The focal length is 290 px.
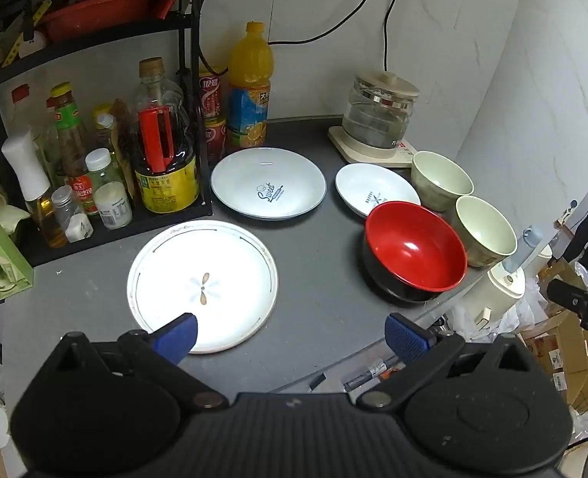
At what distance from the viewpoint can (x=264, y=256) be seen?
0.404 metres

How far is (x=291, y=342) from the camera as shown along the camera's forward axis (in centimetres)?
34.1

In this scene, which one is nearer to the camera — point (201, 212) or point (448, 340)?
point (448, 340)

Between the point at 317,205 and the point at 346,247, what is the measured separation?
0.346 feet

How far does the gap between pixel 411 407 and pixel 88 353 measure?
0.093 meters

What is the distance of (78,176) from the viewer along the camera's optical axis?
1.129 feet

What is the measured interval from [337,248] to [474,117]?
897 mm

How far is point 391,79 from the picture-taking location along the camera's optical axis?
0.503 metres

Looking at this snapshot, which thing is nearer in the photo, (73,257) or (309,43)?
(73,257)

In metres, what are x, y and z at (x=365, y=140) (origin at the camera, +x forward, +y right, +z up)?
(0.602, 0.158, 0.220)

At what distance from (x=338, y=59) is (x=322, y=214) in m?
0.373

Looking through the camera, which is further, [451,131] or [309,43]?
[451,131]

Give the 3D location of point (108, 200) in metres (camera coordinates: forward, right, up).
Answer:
(0.368, -0.281, 0.060)

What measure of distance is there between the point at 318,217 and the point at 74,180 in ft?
1.362

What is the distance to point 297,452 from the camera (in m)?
0.043

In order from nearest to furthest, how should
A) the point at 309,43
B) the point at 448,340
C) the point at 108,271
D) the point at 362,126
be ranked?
the point at 448,340 → the point at 108,271 → the point at 309,43 → the point at 362,126

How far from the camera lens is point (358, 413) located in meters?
0.053

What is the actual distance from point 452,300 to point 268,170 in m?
0.399

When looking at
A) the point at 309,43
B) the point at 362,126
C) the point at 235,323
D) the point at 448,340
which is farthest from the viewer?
the point at 362,126

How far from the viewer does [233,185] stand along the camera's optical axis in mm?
487

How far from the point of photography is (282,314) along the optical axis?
0.365 meters

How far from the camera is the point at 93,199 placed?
1.211ft

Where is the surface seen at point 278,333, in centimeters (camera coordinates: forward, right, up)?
(34.8, -1.9, -11.8)
